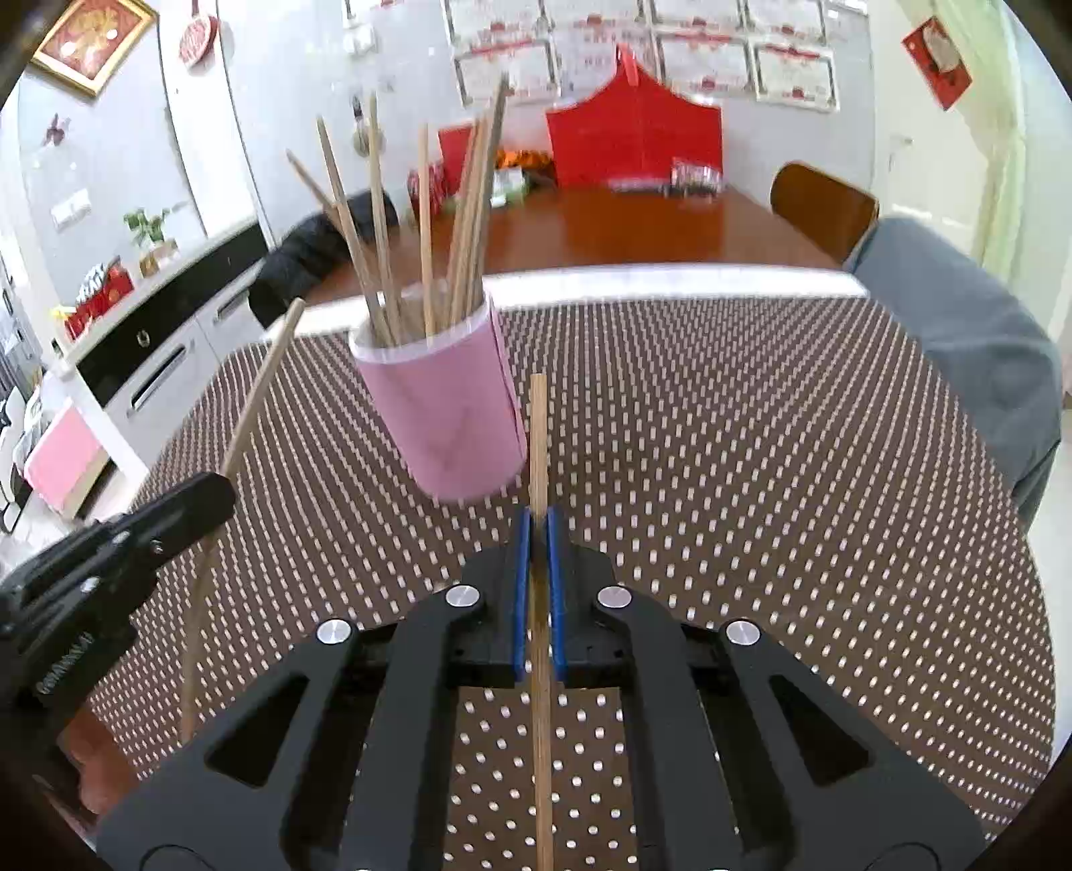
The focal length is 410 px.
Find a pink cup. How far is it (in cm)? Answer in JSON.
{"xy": [444, 397], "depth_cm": 19.7}
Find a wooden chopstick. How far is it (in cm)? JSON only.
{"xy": [232, 461], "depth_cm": 11.9}
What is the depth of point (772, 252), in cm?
46.9
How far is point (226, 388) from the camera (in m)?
0.414
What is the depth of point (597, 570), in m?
0.091
